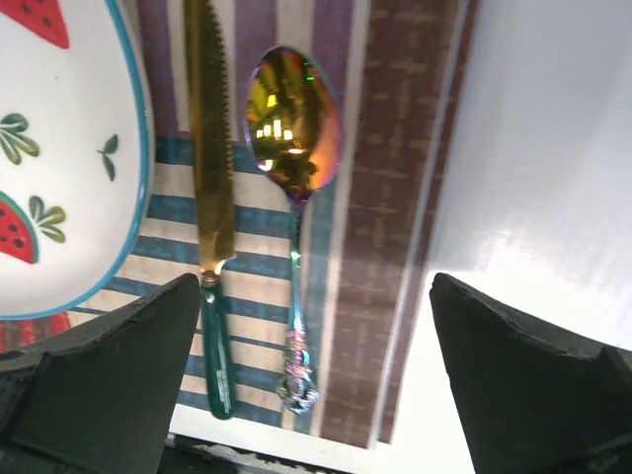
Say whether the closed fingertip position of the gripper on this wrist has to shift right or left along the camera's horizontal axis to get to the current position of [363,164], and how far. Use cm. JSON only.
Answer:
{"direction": "right", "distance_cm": 1.8}

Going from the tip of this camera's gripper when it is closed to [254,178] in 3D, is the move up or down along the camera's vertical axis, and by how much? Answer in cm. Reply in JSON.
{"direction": "up", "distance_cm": 4.0}

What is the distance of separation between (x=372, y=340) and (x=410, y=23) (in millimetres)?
128

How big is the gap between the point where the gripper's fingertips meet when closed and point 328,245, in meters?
0.018

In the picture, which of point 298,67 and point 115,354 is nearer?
point 115,354

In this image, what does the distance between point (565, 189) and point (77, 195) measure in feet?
0.626

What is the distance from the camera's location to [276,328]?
0.604ft

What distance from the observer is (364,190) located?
14.7cm

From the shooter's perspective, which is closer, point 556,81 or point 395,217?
point 556,81

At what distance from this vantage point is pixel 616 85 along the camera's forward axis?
0.392 feet

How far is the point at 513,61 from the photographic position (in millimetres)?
121

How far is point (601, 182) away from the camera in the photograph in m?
0.132

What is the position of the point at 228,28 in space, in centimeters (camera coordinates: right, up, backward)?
(-3.1, 7.1, -13.1)

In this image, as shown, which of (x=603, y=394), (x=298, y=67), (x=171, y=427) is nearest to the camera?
(x=603, y=394)

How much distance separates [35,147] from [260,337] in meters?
0.126

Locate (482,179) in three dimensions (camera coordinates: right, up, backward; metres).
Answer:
(0.059, 0.021, -0.139)

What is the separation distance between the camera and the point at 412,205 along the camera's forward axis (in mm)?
147

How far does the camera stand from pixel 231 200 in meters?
0.154

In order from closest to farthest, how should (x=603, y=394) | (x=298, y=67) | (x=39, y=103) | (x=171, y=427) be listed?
(x=603, y=394) → (x=298, y=67) → (x=39, y=103) → (x=171, y=427)

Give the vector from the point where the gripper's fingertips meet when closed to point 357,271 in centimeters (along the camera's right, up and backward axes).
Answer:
(1.8, 0.2, -1.3)

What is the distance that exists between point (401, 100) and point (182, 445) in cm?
24.0

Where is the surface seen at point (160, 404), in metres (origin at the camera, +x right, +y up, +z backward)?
(-0.046, -0.048, -0.110)

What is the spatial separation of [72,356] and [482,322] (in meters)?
0.096

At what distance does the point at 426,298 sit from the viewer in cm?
16.4

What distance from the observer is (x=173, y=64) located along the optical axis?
139 millimetres

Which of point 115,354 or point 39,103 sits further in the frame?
point 39,103

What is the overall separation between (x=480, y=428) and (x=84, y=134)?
170mm
